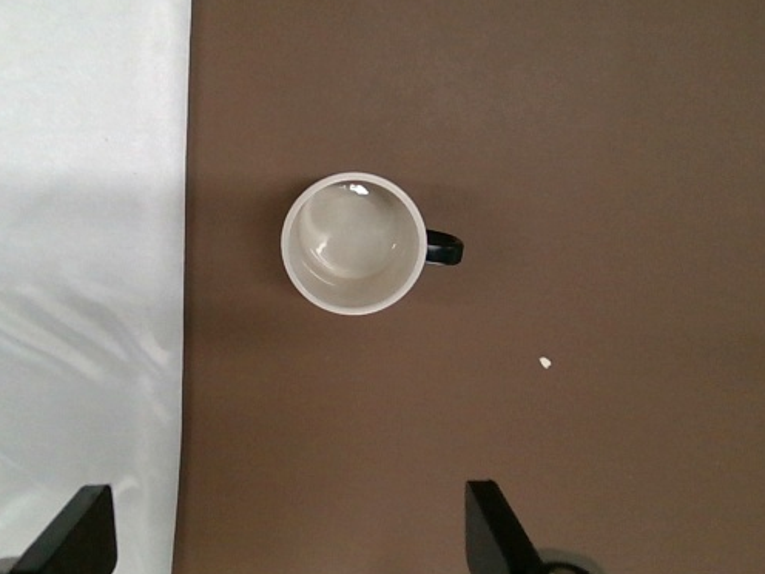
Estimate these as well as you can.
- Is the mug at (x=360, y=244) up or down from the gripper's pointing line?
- Up
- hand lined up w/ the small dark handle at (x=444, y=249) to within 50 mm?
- No
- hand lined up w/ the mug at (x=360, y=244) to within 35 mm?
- No
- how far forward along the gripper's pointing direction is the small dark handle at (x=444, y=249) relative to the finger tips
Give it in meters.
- ~0.249 m
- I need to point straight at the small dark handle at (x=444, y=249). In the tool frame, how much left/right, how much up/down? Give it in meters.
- Right by 0.091 m; up by 0.048 m
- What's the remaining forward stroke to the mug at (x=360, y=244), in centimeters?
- ~31.5 cm
